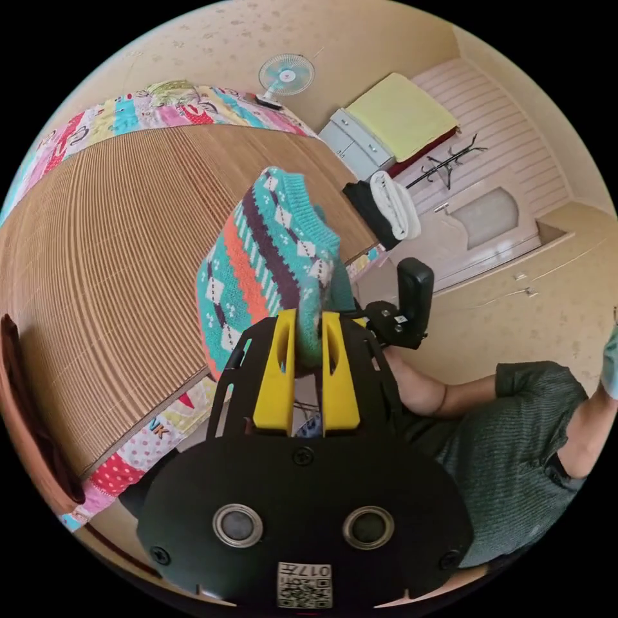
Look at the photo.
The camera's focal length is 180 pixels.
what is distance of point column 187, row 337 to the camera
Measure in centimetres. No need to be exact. 33 cm.
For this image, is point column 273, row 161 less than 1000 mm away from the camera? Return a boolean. True
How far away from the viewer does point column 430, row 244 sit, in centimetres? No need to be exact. 246 cm.
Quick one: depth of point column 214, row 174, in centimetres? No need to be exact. 45 cm.
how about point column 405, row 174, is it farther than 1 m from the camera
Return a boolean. True
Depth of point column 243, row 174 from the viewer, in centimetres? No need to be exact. 52 cm.
